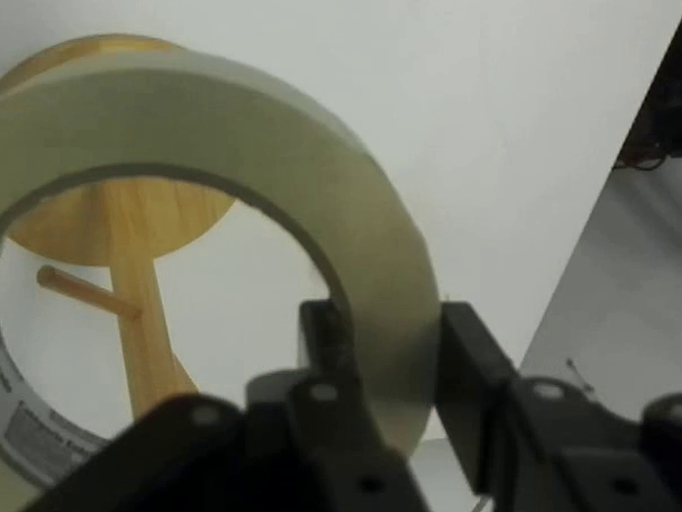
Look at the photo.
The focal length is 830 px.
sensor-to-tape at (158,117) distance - 13.9 cm.
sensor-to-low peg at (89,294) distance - 35.5 cm.
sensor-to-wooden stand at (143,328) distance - 37.8 cm.
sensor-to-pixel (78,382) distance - 61.6 cm.
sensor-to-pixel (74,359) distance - 59.5 cm.
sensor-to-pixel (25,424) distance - 17.3 cm.
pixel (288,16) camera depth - 44.9 cm.
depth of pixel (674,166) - 130.1 cm.
